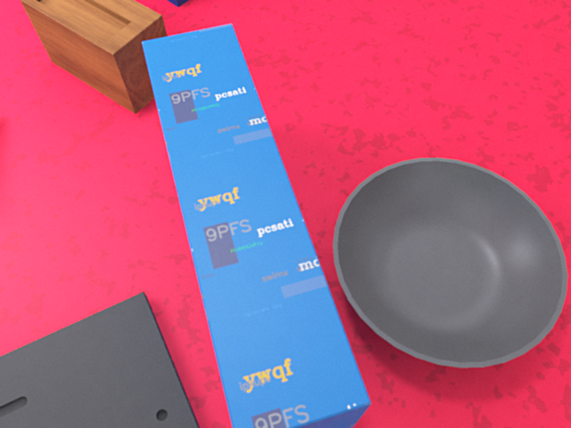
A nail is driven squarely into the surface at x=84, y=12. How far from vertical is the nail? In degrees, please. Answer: 0
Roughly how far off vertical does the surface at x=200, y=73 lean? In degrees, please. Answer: 90
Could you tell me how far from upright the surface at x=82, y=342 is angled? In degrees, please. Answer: 90
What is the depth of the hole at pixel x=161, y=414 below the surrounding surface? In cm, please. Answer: 0.4
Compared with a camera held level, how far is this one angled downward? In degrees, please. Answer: 60
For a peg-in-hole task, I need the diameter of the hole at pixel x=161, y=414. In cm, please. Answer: 0.7
